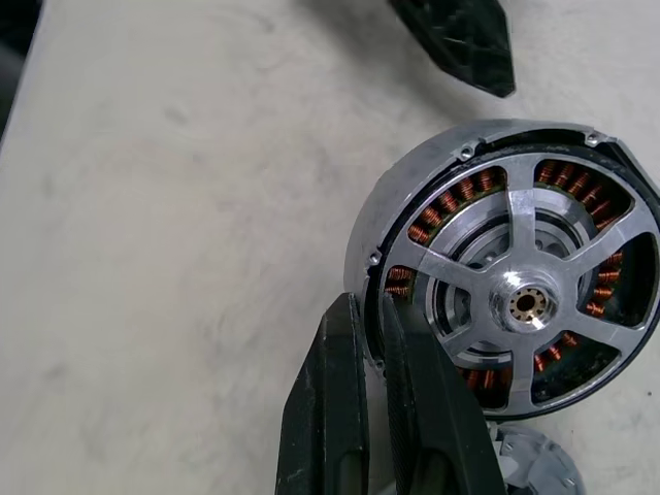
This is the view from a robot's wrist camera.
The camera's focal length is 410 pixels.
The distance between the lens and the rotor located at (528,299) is ten centimetres.
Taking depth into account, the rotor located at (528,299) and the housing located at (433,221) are three centimetres apart.
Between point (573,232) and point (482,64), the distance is ten centimetres.
